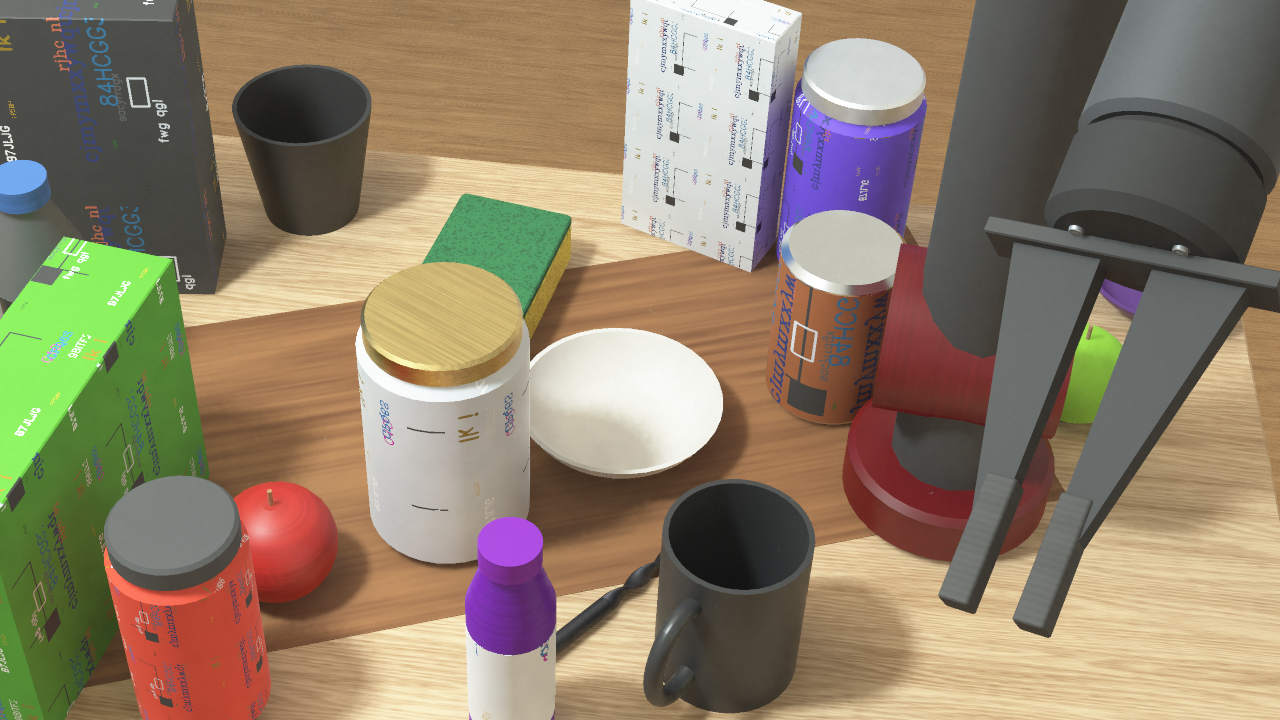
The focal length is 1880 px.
Q: Depth to the cup at (311, 171), please. Answer in a sentence.
A: The depth at the cup at (311, 171) is 117.6 cm.
Q: How far do you reckon the jar at (444, 408) is from the box at (708, 123)? Answer in a sentence.
A: distance from the jar at (444, 408) to the box at (708, 123) is roughly 30.8 cm
Q: Find the depth of the jar at (444, 408). Answer in a sentence.
A: Looking through the camera, the jar at (444, 408) is about 93.7 cm away.
